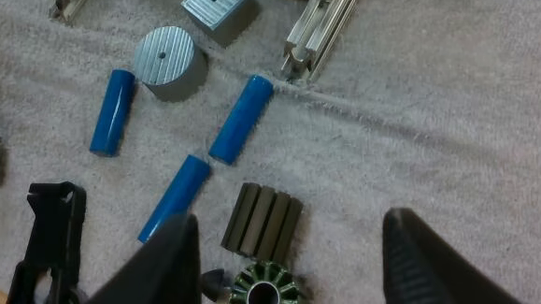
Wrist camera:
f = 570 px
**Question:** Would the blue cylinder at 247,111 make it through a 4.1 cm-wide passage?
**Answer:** yep

